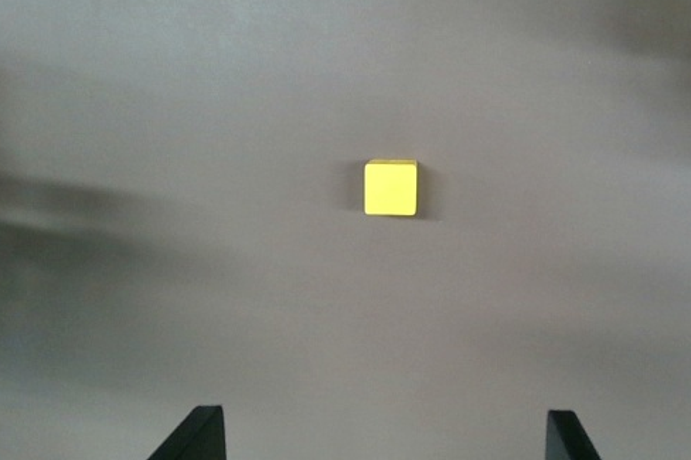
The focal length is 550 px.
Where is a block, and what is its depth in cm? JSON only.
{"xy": [391, 188], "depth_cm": 52.9}
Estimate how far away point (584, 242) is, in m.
0.588
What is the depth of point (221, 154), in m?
0.579
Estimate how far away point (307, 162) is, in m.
0.578
